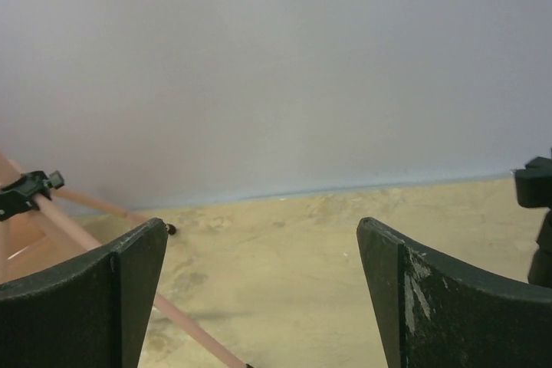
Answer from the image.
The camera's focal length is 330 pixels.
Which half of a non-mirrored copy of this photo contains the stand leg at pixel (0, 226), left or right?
Left.
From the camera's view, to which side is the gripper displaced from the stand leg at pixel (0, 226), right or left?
Right.
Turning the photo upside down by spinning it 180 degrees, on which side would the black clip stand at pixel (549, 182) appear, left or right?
Left.
